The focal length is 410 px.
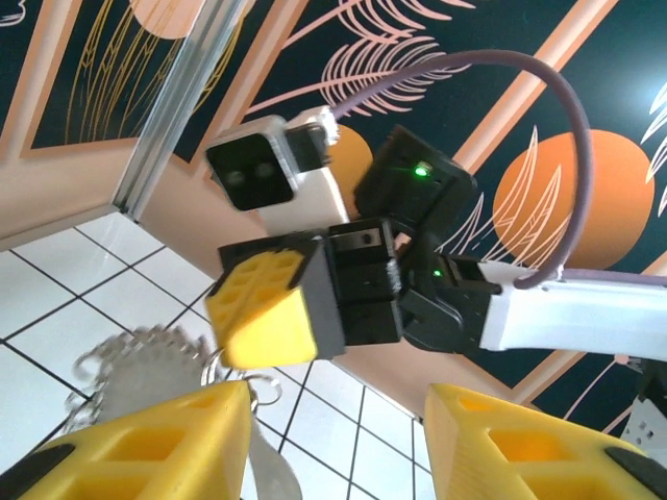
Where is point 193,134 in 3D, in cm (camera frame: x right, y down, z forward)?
(-23.2, -19.7, 69.0)

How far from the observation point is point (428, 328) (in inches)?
11.45

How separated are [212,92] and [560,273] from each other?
0.578 m

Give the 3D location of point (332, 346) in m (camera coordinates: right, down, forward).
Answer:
(0.001, 0.045, 0.198)

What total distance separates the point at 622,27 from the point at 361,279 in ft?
1.908

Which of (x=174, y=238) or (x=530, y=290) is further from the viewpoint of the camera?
(x=174, y=238)

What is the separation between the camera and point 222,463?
0.240ft

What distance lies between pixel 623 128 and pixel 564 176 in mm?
97

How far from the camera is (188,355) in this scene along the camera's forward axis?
0.560ft

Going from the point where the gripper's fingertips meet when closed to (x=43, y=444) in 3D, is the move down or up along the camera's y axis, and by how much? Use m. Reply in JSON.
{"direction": "down", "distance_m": 0.130}

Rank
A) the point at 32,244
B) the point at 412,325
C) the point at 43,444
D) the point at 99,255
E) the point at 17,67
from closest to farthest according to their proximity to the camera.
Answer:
the point at 412,325 < the point at 43,444 < the point at 17,67 < the point at 32,244 < the point at 99,255

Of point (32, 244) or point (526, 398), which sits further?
point (526, 398)

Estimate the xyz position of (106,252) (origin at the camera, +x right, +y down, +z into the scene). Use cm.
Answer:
(-31.6, 0.0, 57.5)

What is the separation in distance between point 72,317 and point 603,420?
86.4cm

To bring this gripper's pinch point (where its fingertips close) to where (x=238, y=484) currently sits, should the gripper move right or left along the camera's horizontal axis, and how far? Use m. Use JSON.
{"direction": "left", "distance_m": 0.021}

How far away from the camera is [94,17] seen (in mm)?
430

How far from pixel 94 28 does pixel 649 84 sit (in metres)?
0.703

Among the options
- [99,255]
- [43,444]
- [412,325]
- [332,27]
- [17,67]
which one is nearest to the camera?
[412,325]

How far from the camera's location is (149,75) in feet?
1.915

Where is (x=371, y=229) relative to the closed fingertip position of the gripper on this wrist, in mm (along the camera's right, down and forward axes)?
(20, -46, 131)

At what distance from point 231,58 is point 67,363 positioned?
485 millimetres

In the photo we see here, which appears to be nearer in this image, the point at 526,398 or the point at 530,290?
the point at 530,290

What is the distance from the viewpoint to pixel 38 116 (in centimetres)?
44.6

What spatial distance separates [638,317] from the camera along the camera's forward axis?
0.967ft

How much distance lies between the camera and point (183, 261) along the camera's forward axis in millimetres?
668

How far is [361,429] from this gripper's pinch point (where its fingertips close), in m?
0.554

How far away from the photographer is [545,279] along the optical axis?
29.7 centimetres
